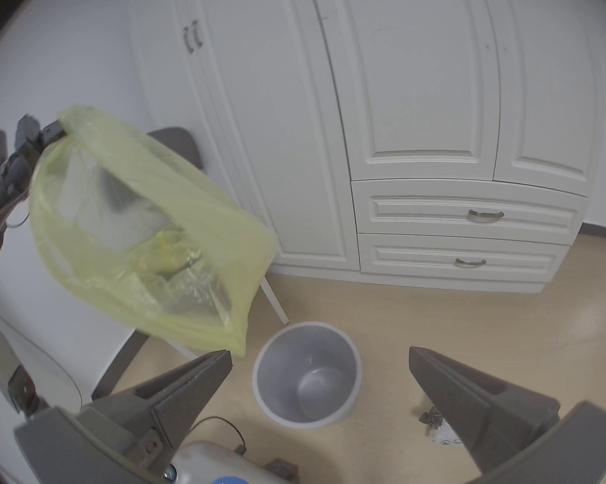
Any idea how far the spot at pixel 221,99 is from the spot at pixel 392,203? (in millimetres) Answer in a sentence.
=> The distance from the spot at pixel 221,99 to the spot at pixel 392,203 is 632 mm.
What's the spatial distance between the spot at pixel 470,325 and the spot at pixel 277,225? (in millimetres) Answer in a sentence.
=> The Euclidean distance from the spot at pixel 470,325 to the spot at pixel 277,225 measures 806 mm.
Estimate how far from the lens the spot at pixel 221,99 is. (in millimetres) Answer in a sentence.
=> The scene depth at the spot at pixel 221,99 is 519 mm.
